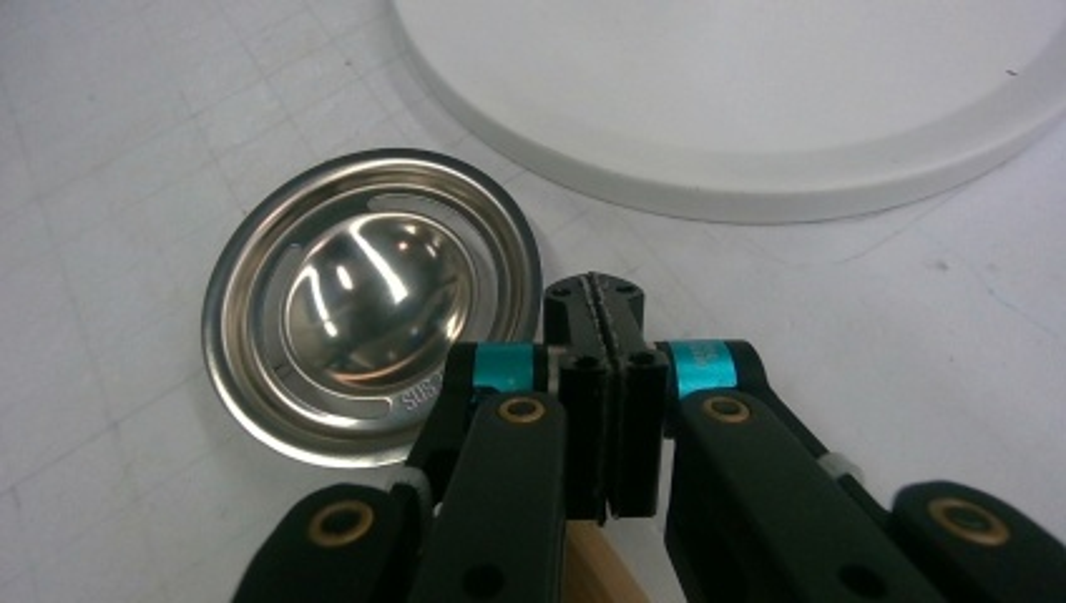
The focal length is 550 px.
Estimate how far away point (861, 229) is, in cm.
12.5
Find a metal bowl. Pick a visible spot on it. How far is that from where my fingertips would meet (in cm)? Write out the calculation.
Where the fingertips would meet: pixel (575, 332), depth: about 11.2 cm
Metal bowl: pixel (378, 267), depth: about 12.1 cm
Forward = object depth - fingertip depth = 12.1 - 11.2 = 0.9 cm
Right of the fingertips: about -4.3 cm
Down from the fingertips: about -1.4 cm
Straight-line distance = sqrt(forward^2 + right^2 + down^2) = sqrt(0.9^2 + (-4.3)^2 + (-1.4)^2) = 4.6 cm
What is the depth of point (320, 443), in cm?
11.0
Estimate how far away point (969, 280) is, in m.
0.12
